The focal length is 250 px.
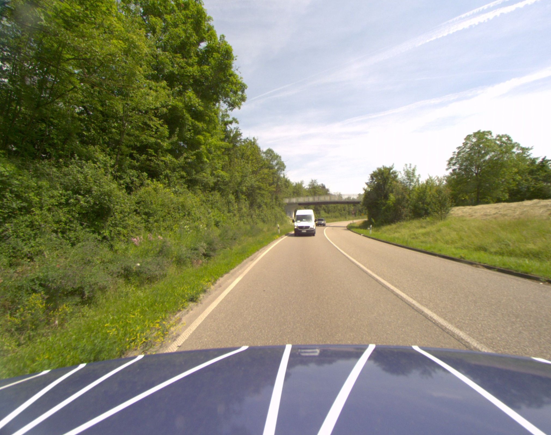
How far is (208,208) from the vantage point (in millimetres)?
16954

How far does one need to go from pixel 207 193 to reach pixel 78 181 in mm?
11438

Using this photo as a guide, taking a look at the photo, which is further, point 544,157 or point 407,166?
point 544,157

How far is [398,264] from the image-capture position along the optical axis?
8570 millimetres

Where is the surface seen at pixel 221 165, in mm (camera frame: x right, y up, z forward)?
(-5359, 5158, 25268)

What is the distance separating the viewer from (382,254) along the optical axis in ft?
36.1

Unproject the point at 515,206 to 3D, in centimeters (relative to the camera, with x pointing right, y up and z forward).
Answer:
(1745, 77, 1689)

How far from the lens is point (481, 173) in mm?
31813

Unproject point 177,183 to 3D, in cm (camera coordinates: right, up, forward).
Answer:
(-525, 184, 1369)

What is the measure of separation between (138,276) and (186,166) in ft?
36.8

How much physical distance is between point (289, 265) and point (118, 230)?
18.6ft

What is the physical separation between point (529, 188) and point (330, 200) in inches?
1252

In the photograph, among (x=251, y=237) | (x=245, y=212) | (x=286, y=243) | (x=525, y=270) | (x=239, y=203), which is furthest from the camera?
(x=239, y=203)

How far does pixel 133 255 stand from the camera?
7230 millimetres

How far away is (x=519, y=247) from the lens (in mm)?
8805

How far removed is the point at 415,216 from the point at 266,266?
21374 millimetres

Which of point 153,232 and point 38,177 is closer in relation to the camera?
point 38,177

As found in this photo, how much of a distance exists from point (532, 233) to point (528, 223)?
1310 millimetres

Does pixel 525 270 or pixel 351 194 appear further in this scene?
pixel 351 194

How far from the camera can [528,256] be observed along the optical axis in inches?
326

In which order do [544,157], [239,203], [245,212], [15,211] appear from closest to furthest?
[15,211], [245,212], [239,203], [544,157]

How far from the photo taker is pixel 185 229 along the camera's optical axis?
421 inches

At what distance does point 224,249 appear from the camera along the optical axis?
12404 mm
